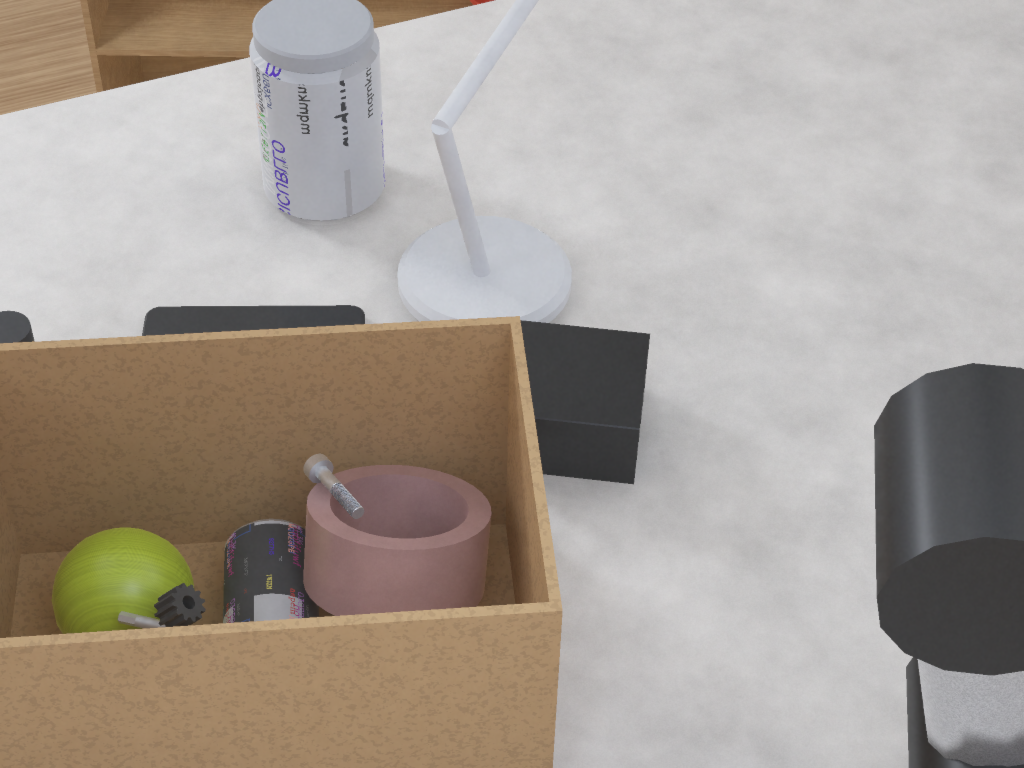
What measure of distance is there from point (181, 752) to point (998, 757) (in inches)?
15.30

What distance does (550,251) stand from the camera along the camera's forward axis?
1.229 meters

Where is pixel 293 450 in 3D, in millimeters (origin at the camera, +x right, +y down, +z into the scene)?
(-125, 38, 1010)

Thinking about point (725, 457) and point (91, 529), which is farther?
point (725, 457)

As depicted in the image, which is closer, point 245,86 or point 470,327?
point 470,327

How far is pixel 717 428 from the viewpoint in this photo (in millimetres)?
1138

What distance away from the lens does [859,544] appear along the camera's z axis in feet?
3.517

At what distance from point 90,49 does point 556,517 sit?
4.392ft

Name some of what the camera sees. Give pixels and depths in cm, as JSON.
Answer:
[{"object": "jar", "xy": [318, 107], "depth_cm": 119.6}, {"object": "box", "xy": [586, 398], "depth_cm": 108.3}]

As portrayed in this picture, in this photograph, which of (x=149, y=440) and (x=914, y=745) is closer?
(x=914, y=745)

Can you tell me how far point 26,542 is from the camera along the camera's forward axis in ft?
3.425

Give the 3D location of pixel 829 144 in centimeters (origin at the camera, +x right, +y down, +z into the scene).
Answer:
(24.2, -18.2, 134.9)

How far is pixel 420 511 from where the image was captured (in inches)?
39.77

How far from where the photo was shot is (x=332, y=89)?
1.189 m

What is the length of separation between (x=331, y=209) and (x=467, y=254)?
0.359 feet

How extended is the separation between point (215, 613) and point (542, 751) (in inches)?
9.01

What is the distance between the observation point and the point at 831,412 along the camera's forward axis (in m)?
1.150

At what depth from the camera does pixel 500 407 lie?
100.1 centimetres
